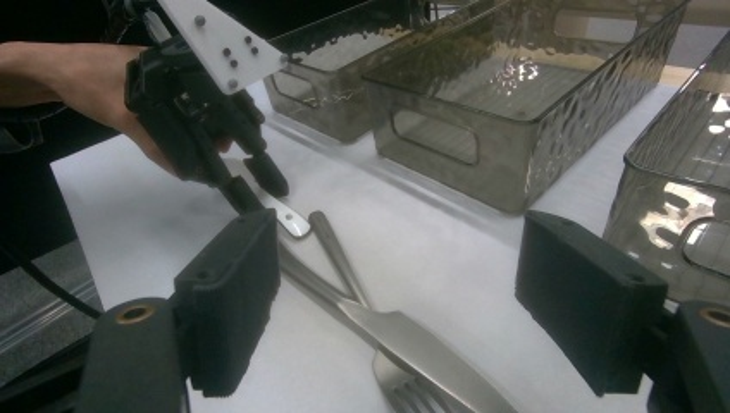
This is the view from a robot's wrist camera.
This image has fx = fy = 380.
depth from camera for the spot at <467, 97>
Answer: roughly 40.8 cm
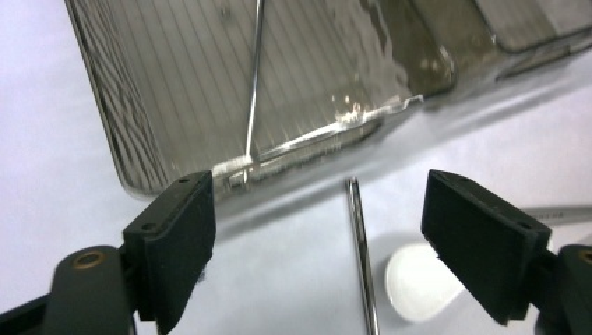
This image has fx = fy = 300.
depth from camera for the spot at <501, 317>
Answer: roughly 7.2 cm
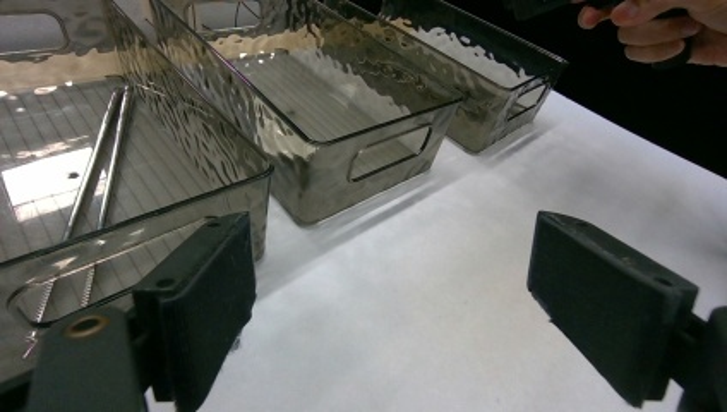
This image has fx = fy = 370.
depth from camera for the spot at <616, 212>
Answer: roughly 36.8 cm
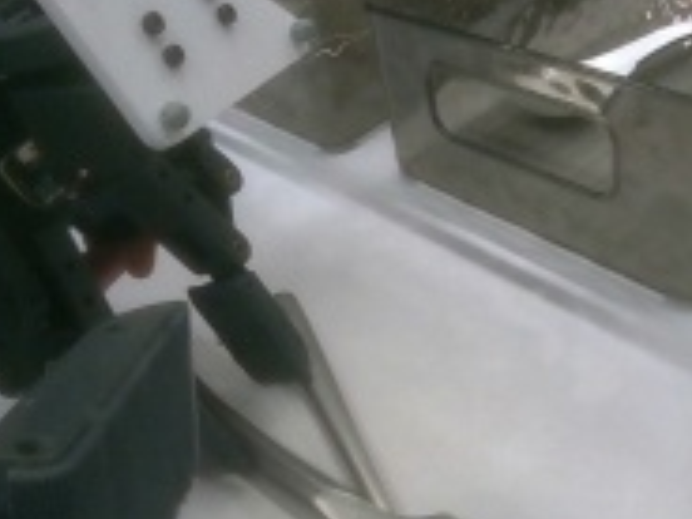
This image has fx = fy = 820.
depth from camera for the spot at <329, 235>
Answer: roughly 33.5 cm
